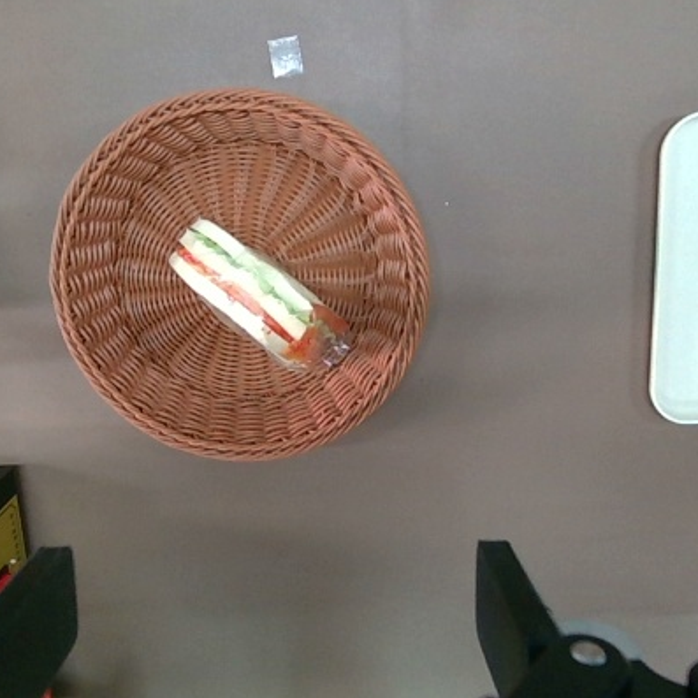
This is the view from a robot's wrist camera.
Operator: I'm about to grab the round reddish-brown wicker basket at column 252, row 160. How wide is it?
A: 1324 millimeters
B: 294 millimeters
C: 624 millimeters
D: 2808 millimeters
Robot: B
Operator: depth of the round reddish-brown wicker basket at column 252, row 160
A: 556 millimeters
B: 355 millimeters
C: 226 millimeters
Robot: A
